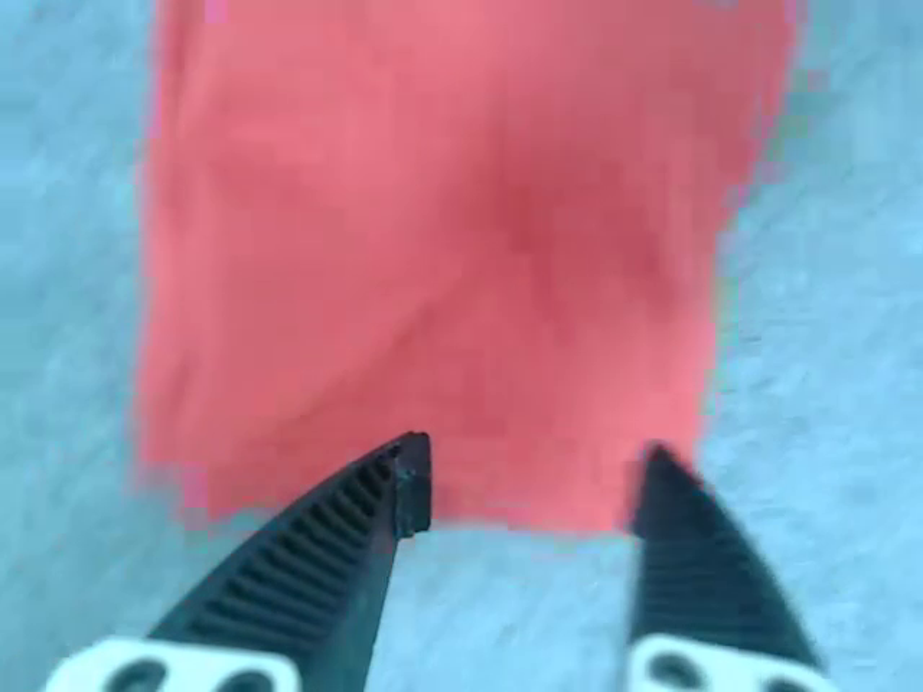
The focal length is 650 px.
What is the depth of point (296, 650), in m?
0.079
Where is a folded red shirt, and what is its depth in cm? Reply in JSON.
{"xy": [431, 245], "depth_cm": 18.8}
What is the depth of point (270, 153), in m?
0.176
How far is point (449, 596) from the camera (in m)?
0.221
